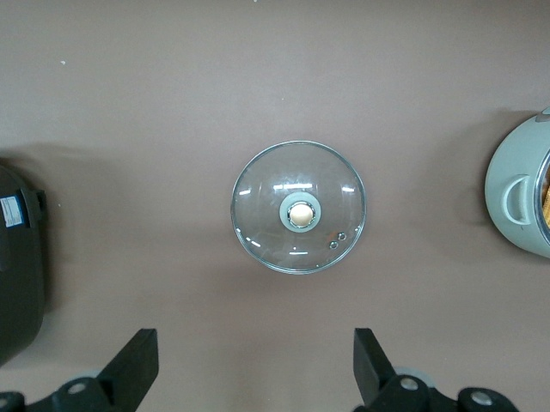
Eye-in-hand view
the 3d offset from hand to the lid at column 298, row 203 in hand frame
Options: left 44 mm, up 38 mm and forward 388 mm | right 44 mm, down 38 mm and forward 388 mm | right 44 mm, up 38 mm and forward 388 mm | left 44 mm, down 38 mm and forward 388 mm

right 44 mm, up 38 mm and forward 388 mm

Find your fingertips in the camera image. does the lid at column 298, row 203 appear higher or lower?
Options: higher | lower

higher

